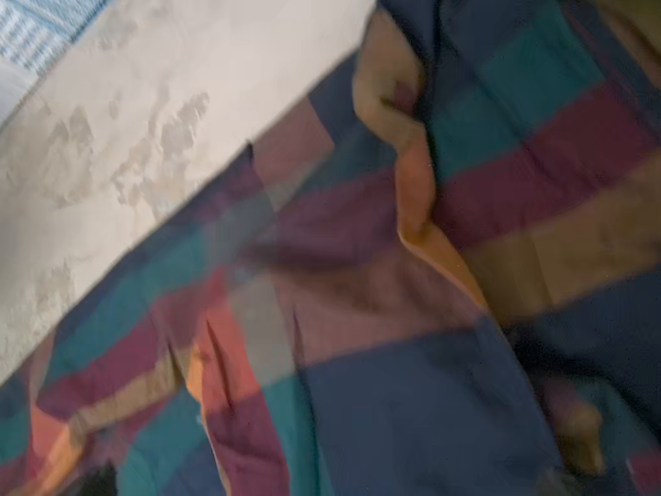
<question>Determine whether the surface at (70, 151) or the surface at (199, 299) is closer to the camera.</question>
<answer>the surface at (199, 299)</answer>
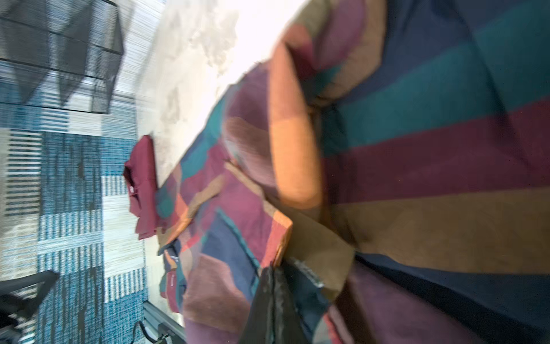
<question>Determine whether the surface at (131, 162) or the surface at (457, 28) is closer to the camera.</question>
<answer>the surface at (457, 28)</answer>
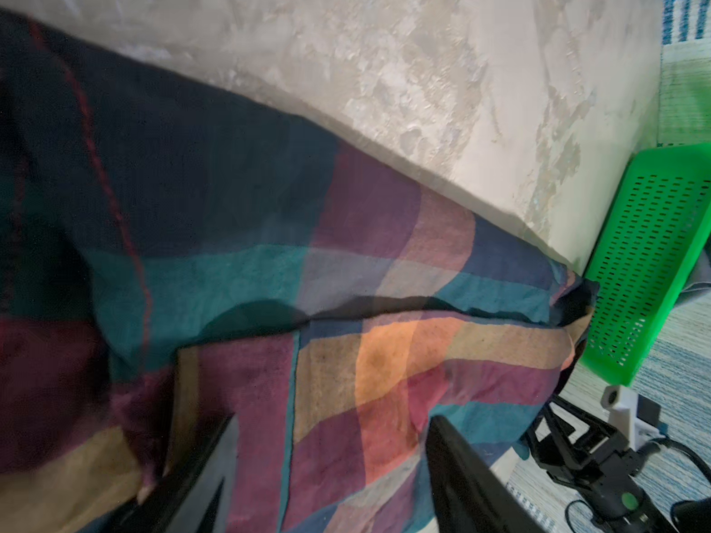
<question>Determine whether the surface at (426, 219) or the surface at (436, 422) is closer to the camera.</question>
<answer>the surface at (436, 422)</answer>
